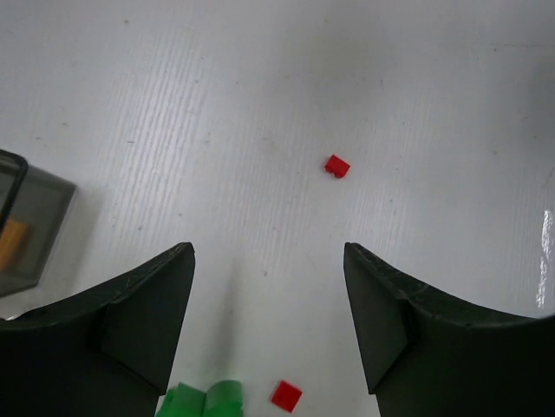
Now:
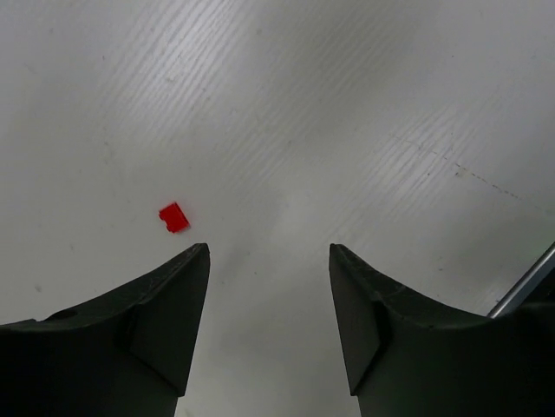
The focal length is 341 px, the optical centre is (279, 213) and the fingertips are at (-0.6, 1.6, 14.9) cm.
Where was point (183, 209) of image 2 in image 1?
[338, 157]
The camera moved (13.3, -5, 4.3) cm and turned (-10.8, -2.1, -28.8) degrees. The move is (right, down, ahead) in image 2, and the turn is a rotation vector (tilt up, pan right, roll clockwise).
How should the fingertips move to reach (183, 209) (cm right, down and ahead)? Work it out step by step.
In image 1: (338, 157)
Lens distortion: small
With the camera's turn undone = (338, 157) rotated by (10.8, 2.1, 28.8) degrees = (390, 131)
Shift in x = 390 - 183 = 207 px
Pixels from centre = 390 - 279 = 111 px
Depth = (focal length × move right - pixels from centre × move ahead) / shift = (341 × 13.3 - 111 × 4.3) / 207 = (4535.3 - 477.3) / 207 = 4058 / 207 = 19.6 cm
Right of the camera = (x - centre x) × depth / focal length = (183 - 279) × 19.6 / 341 = -5.5 cm
Down from the camera = (y - centre y) × depth / focal length = (209 - 213) × 19.6 / 341 = -0.2 cm
Offset = (right, down, depth) - fingertips = (-5.5, -0.2, 19.6) - (-0.6, 1.6, 14.9) = (-4.9, -1.8, 4.7) cm
Would closing now pinch that exact spot? no
